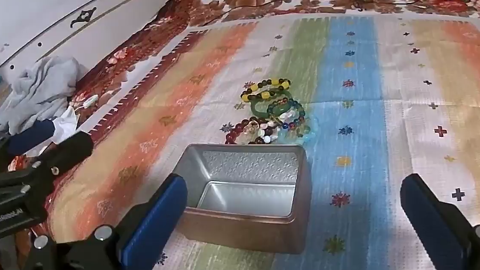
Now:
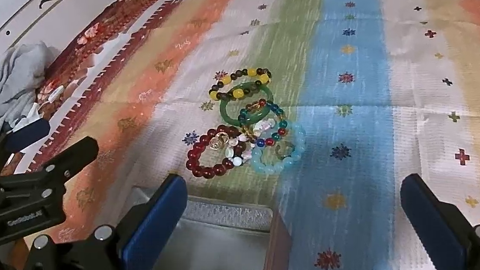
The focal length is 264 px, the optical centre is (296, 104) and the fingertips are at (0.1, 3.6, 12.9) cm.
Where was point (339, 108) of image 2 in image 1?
[343, 102]
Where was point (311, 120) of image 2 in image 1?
[323, 111]
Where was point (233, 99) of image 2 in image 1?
[261, 101]
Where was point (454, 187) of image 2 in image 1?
[434, 151]
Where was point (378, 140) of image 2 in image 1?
[373, 122]
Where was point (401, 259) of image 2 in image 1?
[396, 195]
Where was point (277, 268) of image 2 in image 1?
[301, 209]
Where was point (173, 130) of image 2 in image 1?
[211, 123]
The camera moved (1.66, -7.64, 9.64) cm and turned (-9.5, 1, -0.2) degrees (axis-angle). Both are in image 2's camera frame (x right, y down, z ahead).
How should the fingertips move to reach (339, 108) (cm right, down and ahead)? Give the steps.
In image 1: (343, 102)
Lens distortion: small
With the camera's turn undone = (343, 102) rotated by (9.5, -1, 0.2) degrees = (339, 58)
Parallax in y = 58 - 108 = -50 px
Pixels from centre = 58 - 104 = -46 px
Depth = (focal length × move down - pixels from centre × move ahead) / parallax = (264 × (-7.64) - (-46) × 9.64) / (-50) = (-2016.96 - (-443.44)) / (-50) = -1573.52 / (-50) = 31.5 cm
Right of the camera = (x - centre x) × depth / focal length = (339 - 296) × 31.5 / 264 = 5.1 cm
Down from the camera = (y - centre y) × depth / focal length = (108 - 104) × 31.5 / 264 = 0.5 cm
Offset = (right, down, depth) - fingertips = (5.1, 0.5, 31.5) - (0.1, 3.6, 12.9) = (5.0, -3.1, 18.6) cm
Would closing now pinch that exact spot? no
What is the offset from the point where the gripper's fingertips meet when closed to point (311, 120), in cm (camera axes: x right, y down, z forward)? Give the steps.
In image 1: (323, 111)
Lens distortion: small
With the camera's turn undone = (323, 111) rotated by (9.5, -1, 0.2) degrees = (319, 67)
Parallax in y = 67 - 120 = -53 px
Pixels from centre = 67 - 104 = -37 px
Depth = (focal length × move down - pixels from centre × move ahead) / parallax = (264 × (-7.64) - (-37) × 9.64) / (-53) = (-2016.96 - (-356.68)) / (-53) = -1660.28 / (-53) = 31.3 cm
Right of the camera = (x - centre x) × depth / focal length = (311 - 296) × 31.3 / 264 = 1.8 cm
Down from the camera = (y - centre y) × depth / focal length = (120 - 104) × 31.3 / 264 = 1.9 cm
Offset = (right, down, depth) - fingertips = (1.8, 1.9, 31.3) - (0.1, 3.6, 12.9) = (1.7, -1.7, 18.4) cm
Would closing now pinch that exact spot? no
